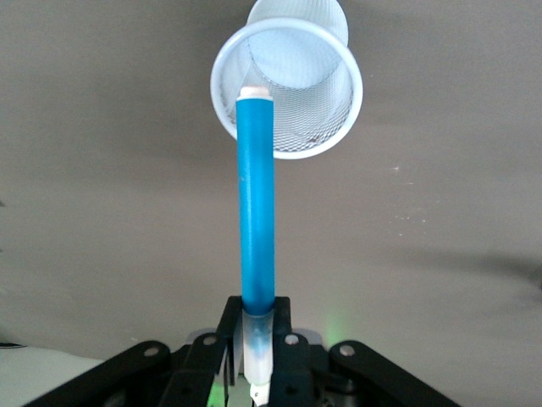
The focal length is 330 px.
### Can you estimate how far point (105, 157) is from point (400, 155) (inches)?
Best guess: 12.9 inches.

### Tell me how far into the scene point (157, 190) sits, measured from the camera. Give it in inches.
Close to 16.1 inches.

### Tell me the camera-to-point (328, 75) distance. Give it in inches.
That's 10.7 inches.

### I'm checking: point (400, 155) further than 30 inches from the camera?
no

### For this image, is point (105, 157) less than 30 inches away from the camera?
yes

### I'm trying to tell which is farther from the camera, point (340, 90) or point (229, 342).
Probably point (340, 90).

